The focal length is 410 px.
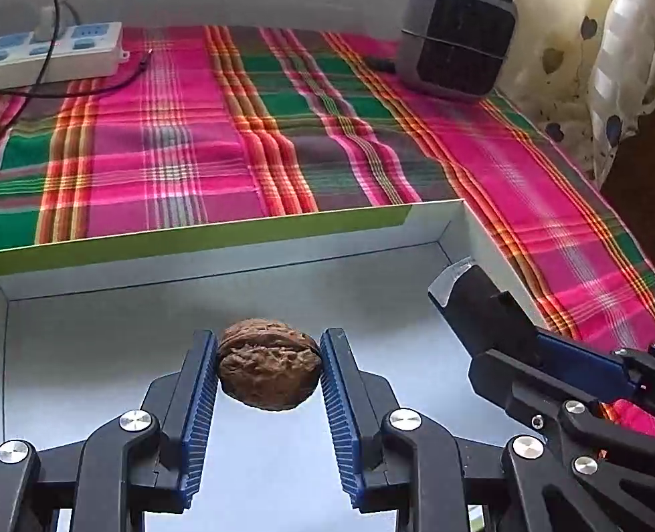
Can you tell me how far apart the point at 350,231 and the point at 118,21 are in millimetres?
433

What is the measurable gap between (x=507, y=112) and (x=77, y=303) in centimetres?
46.0

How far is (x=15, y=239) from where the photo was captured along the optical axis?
167 mm

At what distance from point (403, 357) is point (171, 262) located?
0.114 metres

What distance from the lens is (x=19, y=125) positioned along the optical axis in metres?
0.217

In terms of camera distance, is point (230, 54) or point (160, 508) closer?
point (160, 508)

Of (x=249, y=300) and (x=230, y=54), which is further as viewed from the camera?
(x=230, y=54)

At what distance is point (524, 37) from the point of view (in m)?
0.559

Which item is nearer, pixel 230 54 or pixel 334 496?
pixel 334 496

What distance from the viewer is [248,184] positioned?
0.236 metres

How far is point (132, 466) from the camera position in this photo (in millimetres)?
66

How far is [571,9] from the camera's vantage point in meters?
0.485

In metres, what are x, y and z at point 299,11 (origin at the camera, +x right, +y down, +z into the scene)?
(-0.028, -0.343, 0.479)

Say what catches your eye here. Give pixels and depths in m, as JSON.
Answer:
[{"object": "plaid cloth", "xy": [201, 131], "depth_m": 0.257}, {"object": "white power strip", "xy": [83, 60], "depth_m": 0.259}, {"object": "walnut", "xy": [268, 363], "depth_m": 0.106}, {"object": "grey fan heater", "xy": [459, 34], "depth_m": 0.330}, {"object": "open box", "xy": [108, 311], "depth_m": 0.161}]

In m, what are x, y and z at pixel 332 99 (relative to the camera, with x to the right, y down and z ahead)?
(0.007, -0.140, 0.327)

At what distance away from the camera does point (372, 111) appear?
0.332 m

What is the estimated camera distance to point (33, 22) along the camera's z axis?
338 mm

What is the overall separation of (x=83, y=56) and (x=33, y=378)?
10.33 inches
